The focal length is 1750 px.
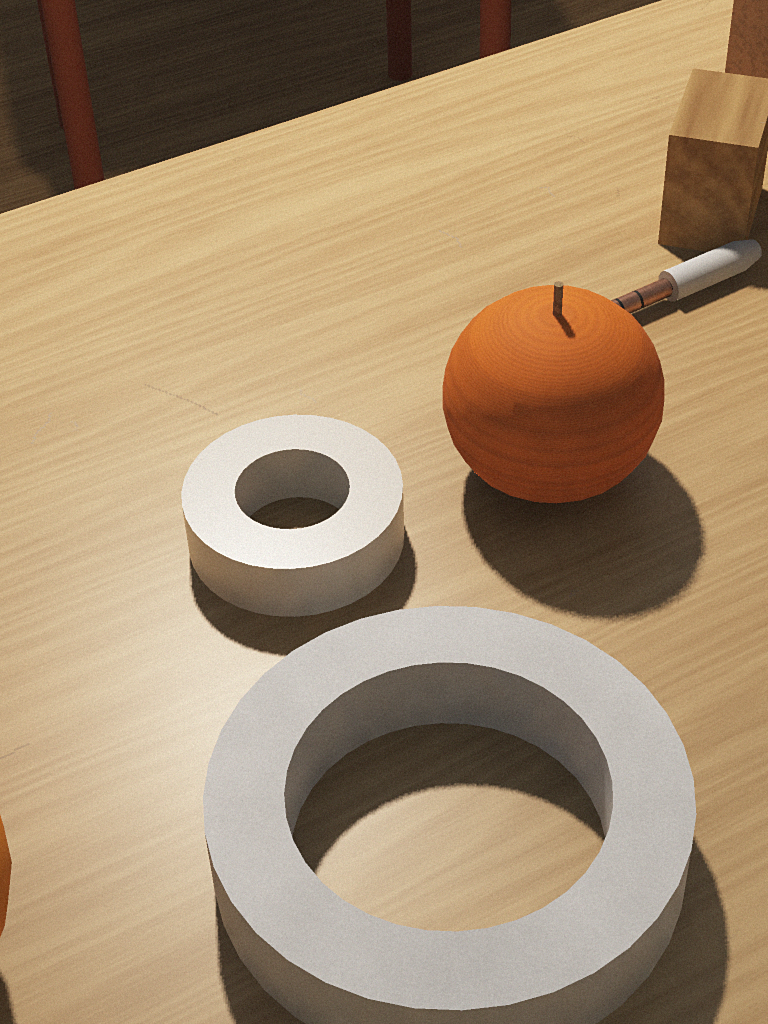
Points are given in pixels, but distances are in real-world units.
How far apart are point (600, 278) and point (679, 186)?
0.039 metres

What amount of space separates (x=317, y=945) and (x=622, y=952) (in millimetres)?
65

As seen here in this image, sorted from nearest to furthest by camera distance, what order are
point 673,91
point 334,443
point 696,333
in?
point 334,443
point 696,333
point 673,91

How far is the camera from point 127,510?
1.662 ft

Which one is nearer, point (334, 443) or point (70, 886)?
point (70, 886)

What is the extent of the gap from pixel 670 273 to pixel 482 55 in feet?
3.520

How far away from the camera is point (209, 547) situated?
469 mm

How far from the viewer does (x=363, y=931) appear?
1.240 ft

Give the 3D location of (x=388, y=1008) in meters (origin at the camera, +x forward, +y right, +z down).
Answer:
(0.367, 0.001, 0.104)

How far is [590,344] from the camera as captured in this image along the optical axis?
1.533ft

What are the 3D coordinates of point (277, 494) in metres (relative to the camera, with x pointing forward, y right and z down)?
(0.506, -0.031, -0.005)

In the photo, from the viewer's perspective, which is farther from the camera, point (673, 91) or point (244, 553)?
point (673, 91)

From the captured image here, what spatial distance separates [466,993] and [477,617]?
0.347ft

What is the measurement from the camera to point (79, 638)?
472mm

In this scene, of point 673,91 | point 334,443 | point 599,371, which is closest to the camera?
point 599,371

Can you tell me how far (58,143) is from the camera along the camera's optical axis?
1937 mm

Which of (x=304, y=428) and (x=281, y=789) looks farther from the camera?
(x=304, y=428)

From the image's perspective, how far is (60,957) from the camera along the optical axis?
1.321 feet

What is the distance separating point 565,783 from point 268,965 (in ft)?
0.302

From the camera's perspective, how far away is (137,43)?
6.845 ft

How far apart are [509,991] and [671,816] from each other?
58mm

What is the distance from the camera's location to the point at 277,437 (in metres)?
0.499

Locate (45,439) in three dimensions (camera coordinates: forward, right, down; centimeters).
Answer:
(53.0, -10.3, -2.2)
